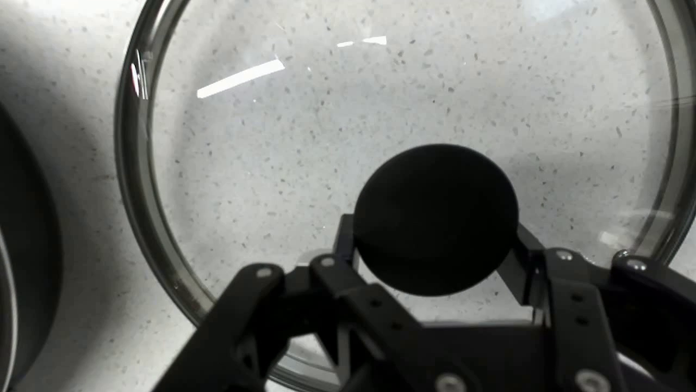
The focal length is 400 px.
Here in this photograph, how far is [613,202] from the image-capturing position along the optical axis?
222 millimetres

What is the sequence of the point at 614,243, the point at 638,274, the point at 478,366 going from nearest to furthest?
the point at 478,366 → the point at 638,274 → the point at 614,243

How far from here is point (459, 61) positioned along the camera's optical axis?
0.661ft

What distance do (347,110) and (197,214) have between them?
0.337 ft

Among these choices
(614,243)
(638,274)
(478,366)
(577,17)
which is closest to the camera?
(478,366)

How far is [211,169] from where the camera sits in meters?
0.217

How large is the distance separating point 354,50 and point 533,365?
164 millimetres

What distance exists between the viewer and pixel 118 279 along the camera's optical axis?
0.237 metres

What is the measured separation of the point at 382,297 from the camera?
0.096 meters

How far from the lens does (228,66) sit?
20.3 centimetres

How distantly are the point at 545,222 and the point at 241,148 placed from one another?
0.175m

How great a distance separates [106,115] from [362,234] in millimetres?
158

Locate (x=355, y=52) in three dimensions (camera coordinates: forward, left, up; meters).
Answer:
(0.201, -0.002, 0.070)

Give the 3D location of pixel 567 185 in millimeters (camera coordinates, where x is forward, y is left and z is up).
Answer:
(220, -119, 3)

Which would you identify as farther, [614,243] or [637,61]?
[614,243]

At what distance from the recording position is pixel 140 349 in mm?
250

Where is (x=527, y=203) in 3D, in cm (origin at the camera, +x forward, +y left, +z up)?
(22.2, -9.8, -0.7)

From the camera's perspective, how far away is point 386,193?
0.472 ft

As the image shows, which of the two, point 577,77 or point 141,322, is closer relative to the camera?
point 577,77

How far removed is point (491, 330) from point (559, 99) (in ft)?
0.522

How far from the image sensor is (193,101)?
0.207 metres

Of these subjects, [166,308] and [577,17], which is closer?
[577,17]

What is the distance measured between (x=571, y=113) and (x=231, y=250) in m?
0.201
